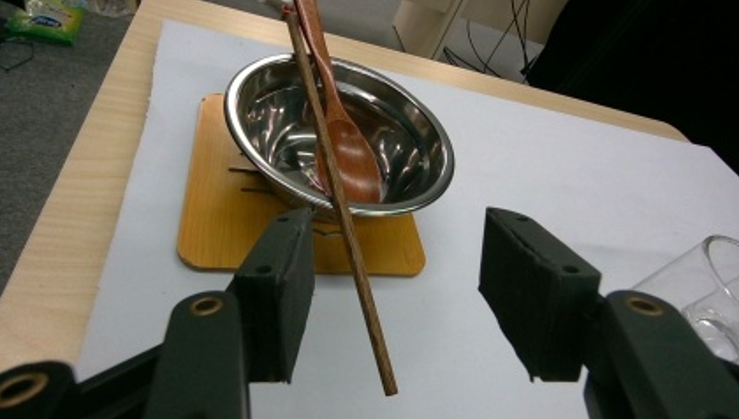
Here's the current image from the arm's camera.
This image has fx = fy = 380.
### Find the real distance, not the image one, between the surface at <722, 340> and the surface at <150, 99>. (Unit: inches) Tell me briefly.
About 13.9 in apart.

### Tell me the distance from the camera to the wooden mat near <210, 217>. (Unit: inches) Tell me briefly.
Approximately 8.1 in.

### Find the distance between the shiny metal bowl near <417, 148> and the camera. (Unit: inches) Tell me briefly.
Maybe 9.9 in.

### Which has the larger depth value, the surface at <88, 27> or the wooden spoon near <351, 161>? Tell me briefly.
The surface at <88, 27> is further away.

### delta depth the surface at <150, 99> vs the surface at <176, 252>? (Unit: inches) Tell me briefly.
My estimate is 2.4 in.

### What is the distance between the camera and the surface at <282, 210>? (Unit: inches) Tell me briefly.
Depth: 8.9 in.

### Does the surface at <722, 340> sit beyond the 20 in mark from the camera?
No.

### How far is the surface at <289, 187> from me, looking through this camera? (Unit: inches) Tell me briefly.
That's 6.9 in.

